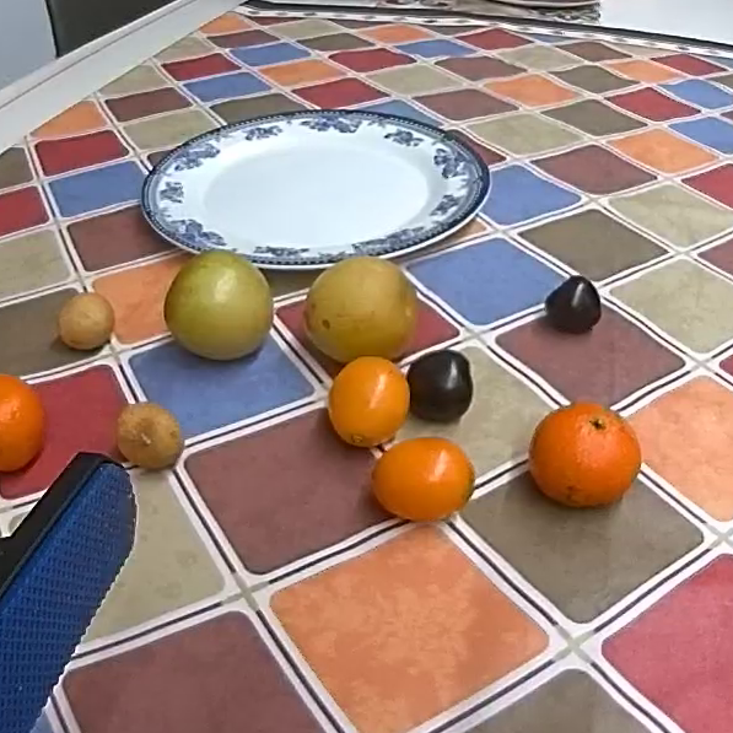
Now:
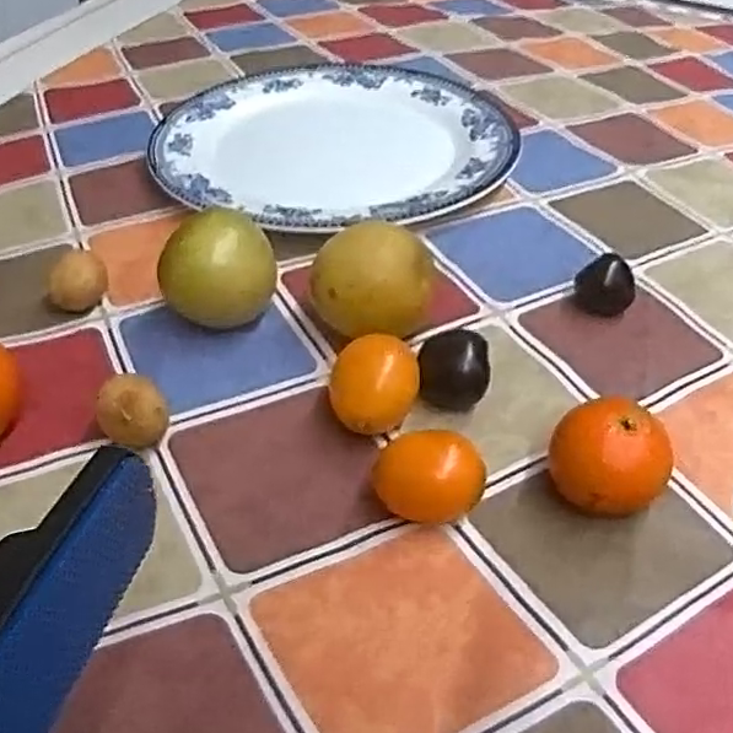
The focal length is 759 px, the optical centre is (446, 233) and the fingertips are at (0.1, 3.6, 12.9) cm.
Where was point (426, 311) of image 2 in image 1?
[411, 336]
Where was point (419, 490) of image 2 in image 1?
[414, 492]
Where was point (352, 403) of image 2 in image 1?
[349, 419]
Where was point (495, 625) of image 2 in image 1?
[491, 609]
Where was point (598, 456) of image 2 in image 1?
[573, 454]
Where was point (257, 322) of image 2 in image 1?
[256, 353]
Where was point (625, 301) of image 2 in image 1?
[593, 319]
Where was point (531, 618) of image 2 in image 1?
[522, 600]
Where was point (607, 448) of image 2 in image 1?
[580, 447]
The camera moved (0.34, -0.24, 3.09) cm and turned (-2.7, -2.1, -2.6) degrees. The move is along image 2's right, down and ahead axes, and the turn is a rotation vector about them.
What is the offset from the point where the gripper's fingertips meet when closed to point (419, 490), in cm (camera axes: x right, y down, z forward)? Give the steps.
Match in image 1: (414, 492)
Lens distortion: small
With the camera's turn undone = (414, 492) rotated by (2.7, 2.1, 2.6) degrees = (431, 451)
Shift in y = 451 - 490 = -39 px
Pixels from centre = 451 - 233 = 218 px
Depth = (focal length * move down - pixels from centre * move ahead) / shift = (759 * (-0.24) - 218 * 3.09) / (-39) = (-182.16 - 673.62) / (-39) = -855.78 / (-39) = 21.9 cm
Right of the camera: about -0.8 cm
Down from the camera: about 7.7 cm
From the fingertips = (right, down, depth) - fingertips = (-0.8, 7.7, 21.9) - (0.1, 3.6, 12.9) = (-0.9, 4.1, 9.0) cm
Between the fingers? no
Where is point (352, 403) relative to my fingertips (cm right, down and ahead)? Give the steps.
Match in image 1: (349, 419)
Lens distortion: small
With the camera's turn undone = (349, 419) rotated by (2.7, 2.1, 2.6) degrees = (371, 377)
Shift in y = 377 - 403 = -26 px
Pixels from centre = 377 - 233 = 144 px
Depth = (focal length * move down - pixels from centre * move ahead) / shift = (759 * (-0.24) - 144 * 3.09) / (-26) = (-182.16 - 444.96) / (-26) = -627.12 / (-26) = 24.1 cm
Right of the camera = (x - centre x) * depth / focal length = (352 - 446) * 24.1 / 759 = -3.0 cm
Down from the camera = (y - centre y) * depth / focal length = (403 - 233) * 24.1 / 759 = 5.4 cm
From the fingertips = (right, down, depth) - fingertips = (-3.0, 5.4, 24.1) - (0.1, 3.6, 12.9) = (-3.1, 1.8, 11.2) cm
Between the fingers? no
